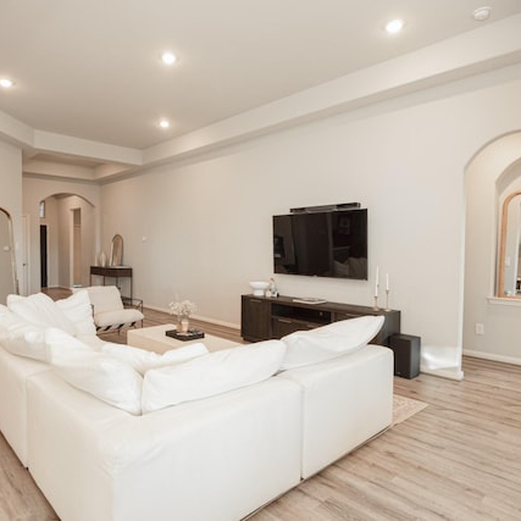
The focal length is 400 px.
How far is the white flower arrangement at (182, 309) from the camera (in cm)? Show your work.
Edges: (169, 306), (195, 308)
True size ~ 28.0 cm
Size in pixels = sqrt((195 - 169)**2 + (308 - 306)**2) = 26 px
Distance = focal length * true size / size in pixels = 400 * 28.0 / 26 = 430.8 cm
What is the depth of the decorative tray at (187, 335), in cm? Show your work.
Edges: (165, 335), (205, 335)
True size ~ 40.7 cm
Size in pixels = 205 - 165 = 40 px
Distance = focal length * true size / size in pixels = 400 * 40.7 / 40 = 407.0 cm
